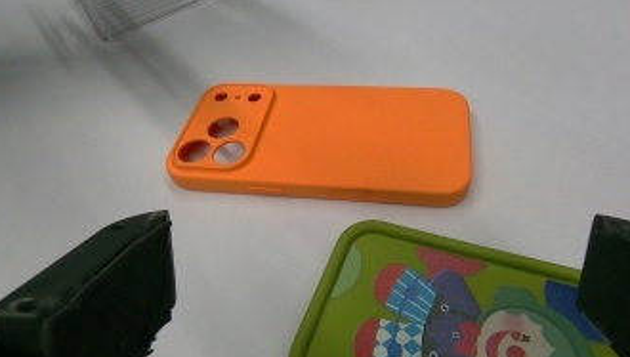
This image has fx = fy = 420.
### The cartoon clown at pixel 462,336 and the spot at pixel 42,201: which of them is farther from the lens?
The spot at pixel 42,201.

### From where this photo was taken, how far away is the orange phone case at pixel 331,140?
~21.1 centimetres.

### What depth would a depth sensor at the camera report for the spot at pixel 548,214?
~17.8 centimetres.

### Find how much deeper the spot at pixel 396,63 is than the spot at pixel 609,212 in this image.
~9.1 centimetres.

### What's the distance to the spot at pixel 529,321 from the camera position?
~13.9 centimetres.

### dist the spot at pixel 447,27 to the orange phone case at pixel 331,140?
~14.1 centimetres.

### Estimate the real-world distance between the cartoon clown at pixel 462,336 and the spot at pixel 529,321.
~2.4 centimetres.

